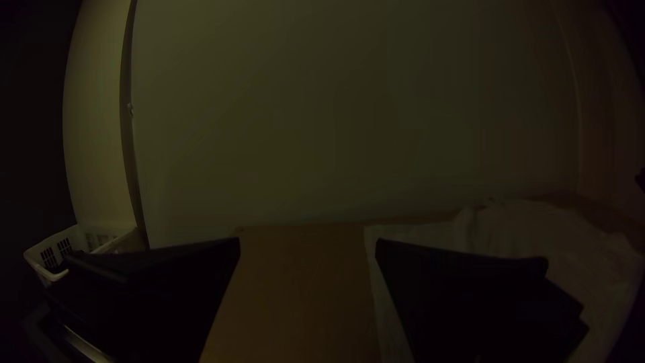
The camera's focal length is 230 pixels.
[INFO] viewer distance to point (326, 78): 52.2 centimeters
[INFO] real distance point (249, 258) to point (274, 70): 43.4 centimeters
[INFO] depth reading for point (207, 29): 49.7 centimeters
